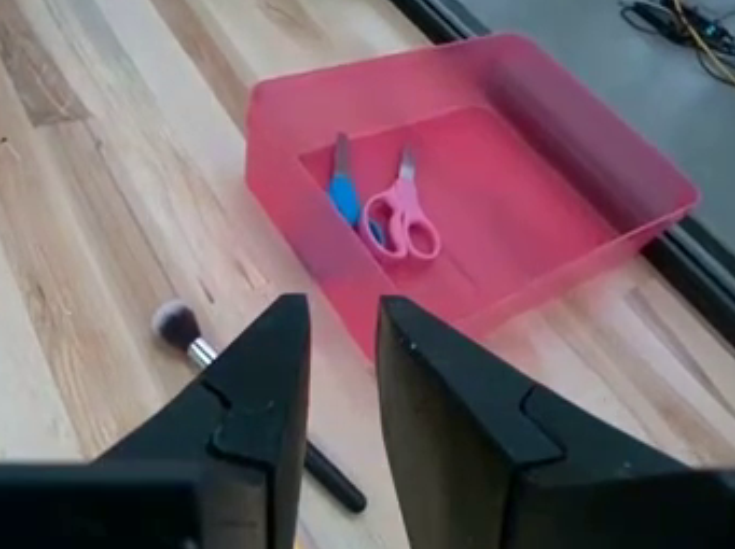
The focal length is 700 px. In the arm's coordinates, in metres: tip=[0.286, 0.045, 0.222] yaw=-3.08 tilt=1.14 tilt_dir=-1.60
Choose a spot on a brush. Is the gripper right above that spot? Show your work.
Brush: pixel (175, 319)
Spot straight below the gripper: below the picture
Offset right in the picture ≈ -0.021 m
Offset up in the picture ≈ 0.147 m
Picture right, in the arm's axes = (cos(yaw), sin(yaw)) = (cos(-3.08), sin(-3.08)) = (-0.998, -0.062)
Picture up, in the arm's axes = (-sin(yaw), cos(yaw)) = (0.062, -0.998)
Move = offset right * picture right + offset up * picture up = -0.021 * (-0.998, -0.062) + 0.147 * (0.062, -0.998) = (0.030, -0.145) m
Goal = tip + move = (0.286, 0.045) + (0.030, -0.145) = (0.316, -0.100) m
Length of the move = sqrt(0.030^2 + (-0.145)^2) = 0.148 m
Lined up (within 0.02 m)? 0.148 >= 0.02, so no
